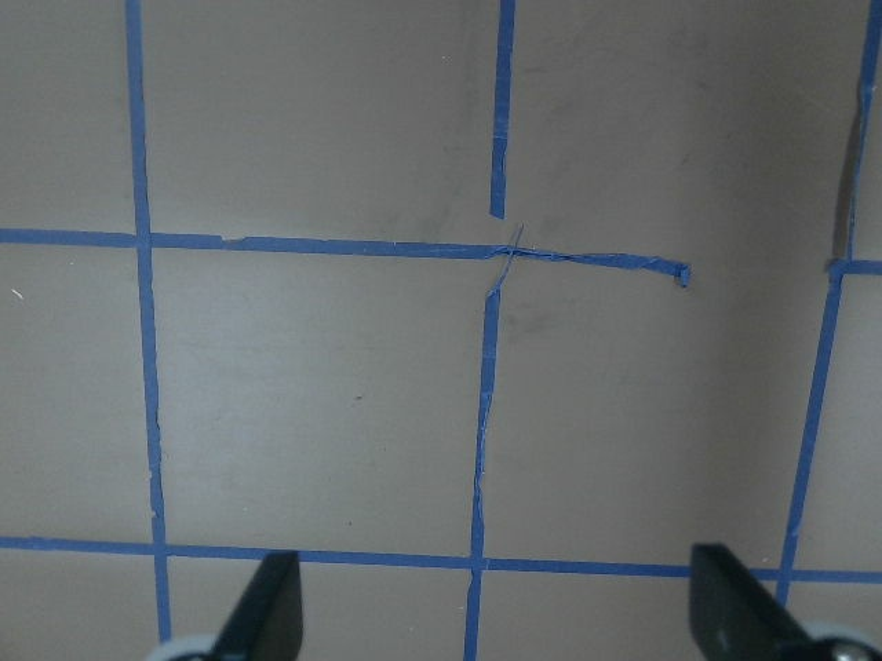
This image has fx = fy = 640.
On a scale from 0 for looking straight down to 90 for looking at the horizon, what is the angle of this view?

About 12°.

